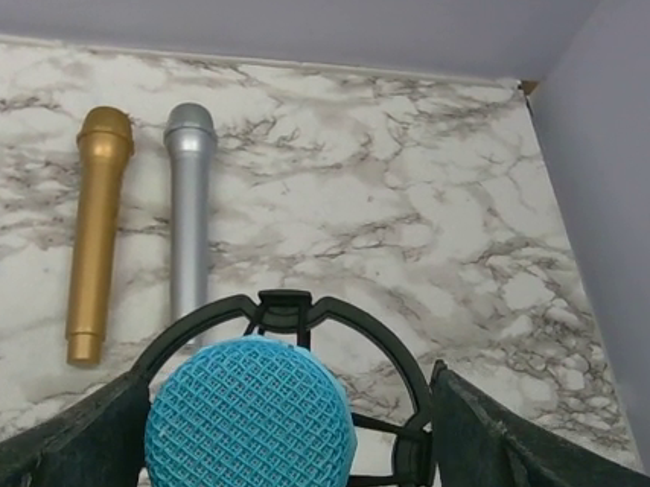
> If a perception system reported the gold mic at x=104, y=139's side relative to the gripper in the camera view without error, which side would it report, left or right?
left
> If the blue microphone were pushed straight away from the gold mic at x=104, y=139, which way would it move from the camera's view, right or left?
right
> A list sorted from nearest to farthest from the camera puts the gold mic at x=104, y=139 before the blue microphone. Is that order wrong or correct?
wrong
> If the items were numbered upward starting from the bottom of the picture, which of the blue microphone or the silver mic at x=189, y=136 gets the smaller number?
the blue microphone
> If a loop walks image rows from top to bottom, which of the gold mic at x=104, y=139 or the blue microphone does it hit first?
the gold mic
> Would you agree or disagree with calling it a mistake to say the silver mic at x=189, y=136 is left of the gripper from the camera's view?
disagree
